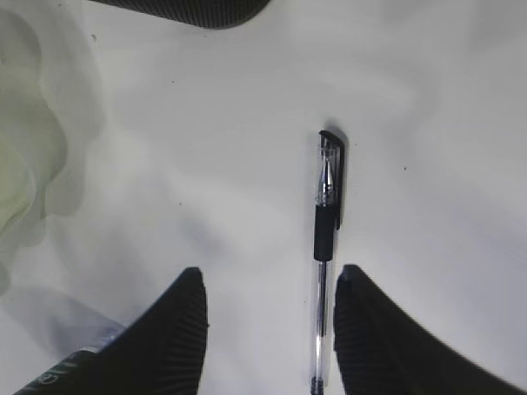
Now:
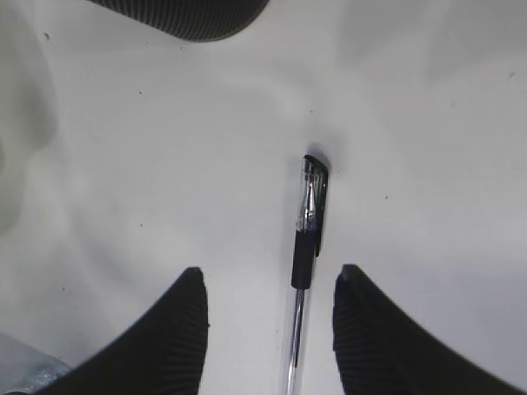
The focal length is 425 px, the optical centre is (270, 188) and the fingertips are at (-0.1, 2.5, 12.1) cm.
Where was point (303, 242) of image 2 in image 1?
[323, 216]
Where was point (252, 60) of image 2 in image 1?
[268, 42]
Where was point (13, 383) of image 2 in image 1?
[85, 342]
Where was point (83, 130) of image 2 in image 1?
[127, 120]
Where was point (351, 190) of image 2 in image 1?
[368, 163]
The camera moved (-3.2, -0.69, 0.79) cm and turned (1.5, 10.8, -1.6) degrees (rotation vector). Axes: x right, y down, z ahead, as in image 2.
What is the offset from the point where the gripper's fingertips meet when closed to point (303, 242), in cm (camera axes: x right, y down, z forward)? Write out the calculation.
In image 1: (323, 216)
Lens distortion: small
Corrected for the turn = (323, 216) rotated by (-1.5, -10.8, 1.6) degrees = (242, 227)
Shift in x = 242 - 303 = -61 px
Pixels from centre = 242 - 270 = -28 px
Depth = (focal length · move right - pixels from centre · move ahead) / shift = (425 · (-3.2) - (-28) · 0.79) / (-61) = (-1360 - (-22.12)) / (-61) = -1337.88 / (-61) = 21.9 cm
Right of the camera = (x - centre x) · depth / focal length = (303 - 270) · 21.9 / 425 = 1.7 cm
Down from the camera = (y - centre y) · depth / focal length = (242 - 188) · 21.9 / 425 = 2.8 cm
Offset = (right, down, depth) - fingertips = (1.7, 2.8, 21.9) - (-0.1, 2.5, 12.1) = (1.8, 0.3, 9.8) cm
Would the fingertips close on that exact spot? no
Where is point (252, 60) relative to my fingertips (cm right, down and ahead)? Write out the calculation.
In image 1: (268, 42)
Lens distortion: small
Corrected for the turn = (268, 42) rotated by (-1.5, -10.8, 1.6) degrees = (191, 51)
Shift in x = 191 - 252 = -61 px
Pixels from centre = 191 - 270 = -79 px
Depth = (focal length · move right - pixels from centre · move ahead) / shift = (425 · (-3.2) - (-79) · 0.79) / (-61) = (-1360 - (-62.41)) / (-61) = -1297.59 / (-61) = 21.3 cm
Right of the camera = (x - centre x) · depth / focal length = (252 - 270) · 21.3 / 425 = -0.9 cm
Down from the camera = (y - centre y) · depth / focal length = (60 - 188) · 21.3 / 425 = -6.4 cm
Offset = (right, down, depth) - fingertips = (-0.9, -6.4, 21.3) - (-0.1, 2.5, 12.1) = (-0.8, -8.9, 9.2) cm
Would the fingertips close on that exact spot? no
